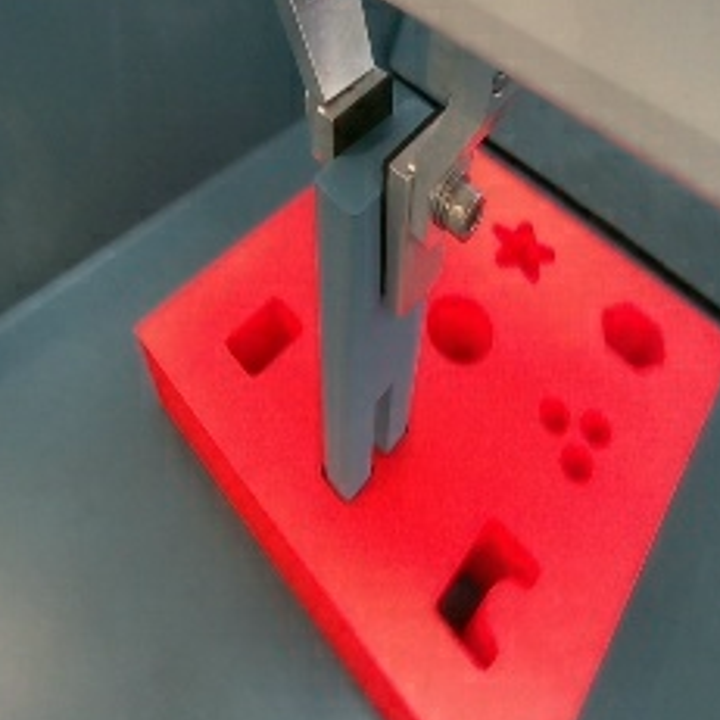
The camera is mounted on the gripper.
distance from camera to the surface at (23, 375)	28cm.
point-to-point distance the surface at (20, 484)–the surface at (388, 550)	20cm.
Euclidean the surface at (484, 431)–the surface at (76, 419)	22cm.
the surface at (20, 484) camera range	25cm.
larger camera distance the surface at (76, 419) or the surface at (356, 250)	The surface at (76, 419).
